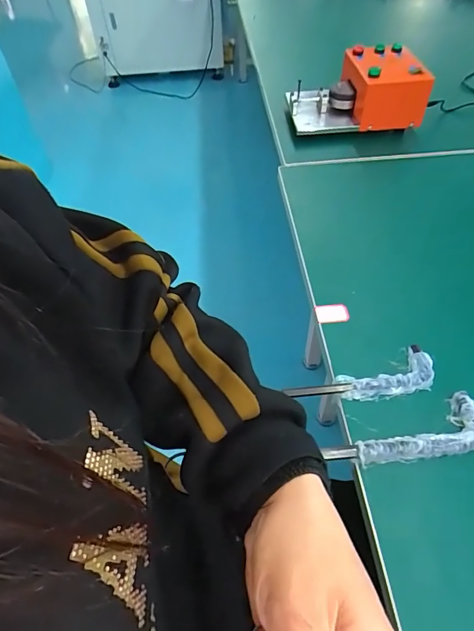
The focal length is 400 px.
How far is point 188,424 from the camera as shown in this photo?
24.5 centimetres

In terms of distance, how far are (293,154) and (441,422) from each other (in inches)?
19.93

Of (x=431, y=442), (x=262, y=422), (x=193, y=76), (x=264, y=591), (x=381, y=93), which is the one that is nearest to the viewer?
(x=264, y=591)

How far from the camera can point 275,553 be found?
0.184 m

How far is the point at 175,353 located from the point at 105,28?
2691 millimetres

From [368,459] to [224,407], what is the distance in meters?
0.169

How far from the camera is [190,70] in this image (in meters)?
2.427

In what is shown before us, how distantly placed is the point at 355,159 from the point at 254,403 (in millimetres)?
531

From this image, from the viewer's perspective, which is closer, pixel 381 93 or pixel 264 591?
pixel 264 591

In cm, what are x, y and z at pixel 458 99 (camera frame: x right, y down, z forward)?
(40.0, -39.1, 72.6)

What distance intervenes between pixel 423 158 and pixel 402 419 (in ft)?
1.534

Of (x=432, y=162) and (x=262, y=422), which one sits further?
(x=432, y=162)

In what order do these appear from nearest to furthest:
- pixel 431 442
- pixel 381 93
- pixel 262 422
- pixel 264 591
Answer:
pixel 264 591 < pixel 262 422 < pixel 431 442 < pixel 381 93

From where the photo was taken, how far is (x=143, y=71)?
7.819ft

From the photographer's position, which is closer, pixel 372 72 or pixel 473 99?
pixel 372 72

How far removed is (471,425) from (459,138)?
2.055ft

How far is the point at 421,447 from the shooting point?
1.123 feet

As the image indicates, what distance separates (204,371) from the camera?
276 millimetres

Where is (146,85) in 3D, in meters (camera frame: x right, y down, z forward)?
(-0.564, -1.439, 2.511)

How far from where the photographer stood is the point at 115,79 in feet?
8.178

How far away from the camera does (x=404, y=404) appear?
37.9cm

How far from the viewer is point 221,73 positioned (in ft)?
8.122

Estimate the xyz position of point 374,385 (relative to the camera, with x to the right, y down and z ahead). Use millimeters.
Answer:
(132, 67, 384)
